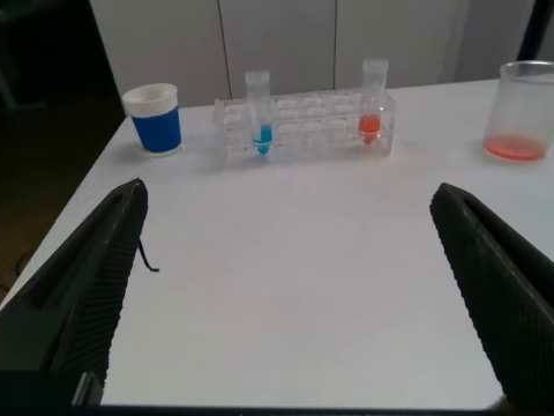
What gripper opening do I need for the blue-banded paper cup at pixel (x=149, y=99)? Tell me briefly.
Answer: roughly 64mm
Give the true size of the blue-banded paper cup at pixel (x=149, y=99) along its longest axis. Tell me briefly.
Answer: Around 103mm long.
